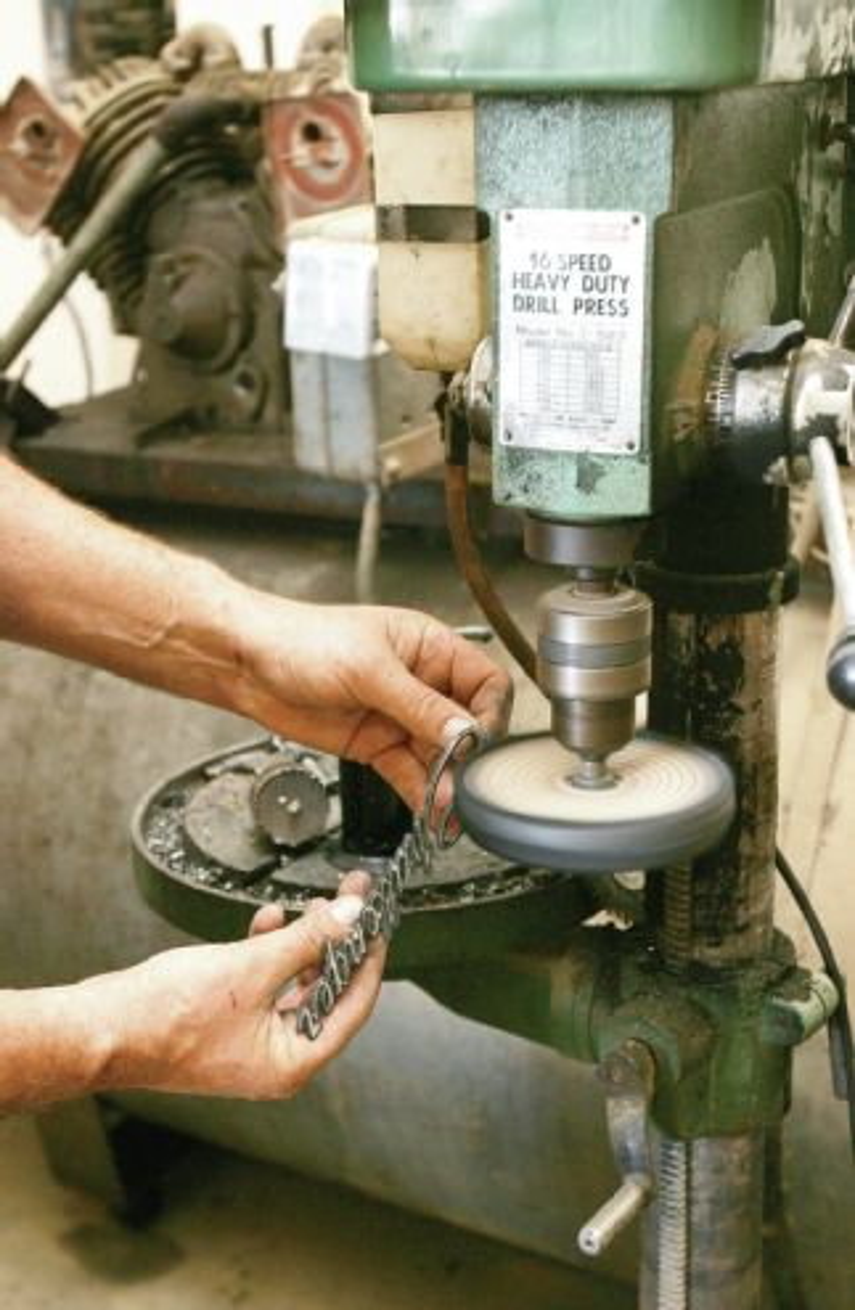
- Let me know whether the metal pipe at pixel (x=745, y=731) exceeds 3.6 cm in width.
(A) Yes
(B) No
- A
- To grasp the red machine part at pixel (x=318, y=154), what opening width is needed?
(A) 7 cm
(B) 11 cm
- B
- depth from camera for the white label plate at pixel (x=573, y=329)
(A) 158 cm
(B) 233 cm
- A
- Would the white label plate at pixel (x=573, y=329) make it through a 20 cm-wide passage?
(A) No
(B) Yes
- B
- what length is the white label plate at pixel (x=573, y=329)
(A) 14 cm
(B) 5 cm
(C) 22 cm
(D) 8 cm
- A
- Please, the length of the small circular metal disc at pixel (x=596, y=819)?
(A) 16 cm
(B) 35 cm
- A
